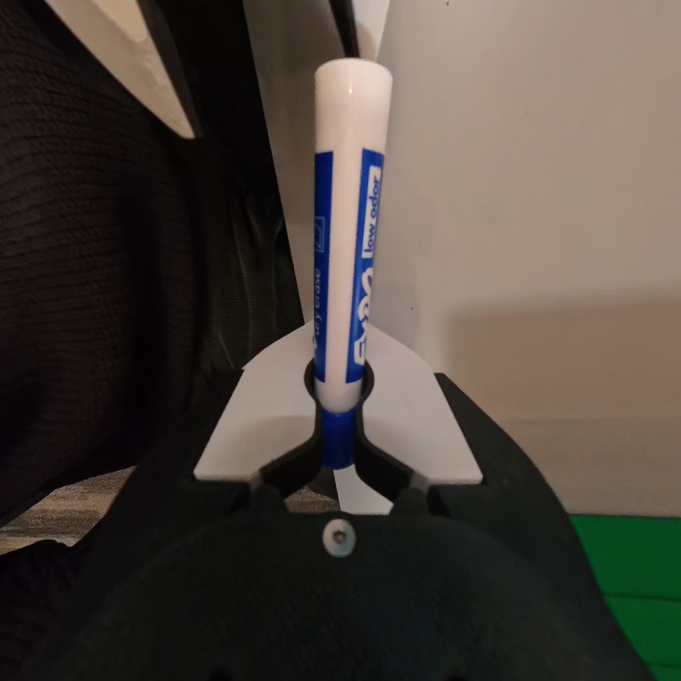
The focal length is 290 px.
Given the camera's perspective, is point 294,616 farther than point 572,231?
No

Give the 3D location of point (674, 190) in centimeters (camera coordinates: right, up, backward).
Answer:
(14.9, 6.7, -12.8)

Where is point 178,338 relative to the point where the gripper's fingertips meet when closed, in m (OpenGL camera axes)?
(-0.116, -0.006, -0.059)

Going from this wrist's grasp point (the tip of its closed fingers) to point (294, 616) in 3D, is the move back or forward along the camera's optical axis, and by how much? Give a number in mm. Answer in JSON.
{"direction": "back", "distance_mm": 104}

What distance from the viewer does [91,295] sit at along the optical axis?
154 millimetres

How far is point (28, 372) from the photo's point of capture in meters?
0.15

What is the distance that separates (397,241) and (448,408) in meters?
0.10

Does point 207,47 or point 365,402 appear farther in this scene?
point 207,47

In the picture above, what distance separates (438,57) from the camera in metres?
0.12

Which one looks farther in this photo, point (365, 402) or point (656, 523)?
point (656, 523)

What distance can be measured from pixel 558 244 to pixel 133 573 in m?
0.19

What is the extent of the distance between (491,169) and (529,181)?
1.9 cm

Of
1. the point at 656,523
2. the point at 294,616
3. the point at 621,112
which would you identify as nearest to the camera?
the point at 294,616

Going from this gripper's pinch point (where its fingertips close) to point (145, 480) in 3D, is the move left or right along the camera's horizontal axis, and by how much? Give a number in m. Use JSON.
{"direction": "left", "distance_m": 0.042}

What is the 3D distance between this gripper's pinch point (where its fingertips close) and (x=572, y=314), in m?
0.12

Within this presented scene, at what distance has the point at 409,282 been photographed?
15.7 cm

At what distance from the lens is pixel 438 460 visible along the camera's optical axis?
0.07 metres

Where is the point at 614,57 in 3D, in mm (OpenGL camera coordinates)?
(112, 116, -117)

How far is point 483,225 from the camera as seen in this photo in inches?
5.65

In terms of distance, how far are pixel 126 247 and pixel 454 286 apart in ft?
0.60

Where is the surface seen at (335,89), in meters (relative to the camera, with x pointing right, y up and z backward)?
(-0.001, 0.055, -0.063)

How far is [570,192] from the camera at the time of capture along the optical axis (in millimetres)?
134

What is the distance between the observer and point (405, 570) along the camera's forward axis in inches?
1.83

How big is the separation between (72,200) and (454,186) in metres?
0.19

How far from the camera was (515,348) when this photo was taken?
0.525 feet

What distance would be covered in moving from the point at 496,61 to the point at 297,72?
88 millimetres

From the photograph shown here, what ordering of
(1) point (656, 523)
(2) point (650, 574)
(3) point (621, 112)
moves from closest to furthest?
(3) point (621, 112) → (2) point (650, 574) → (1) point (656, 523)
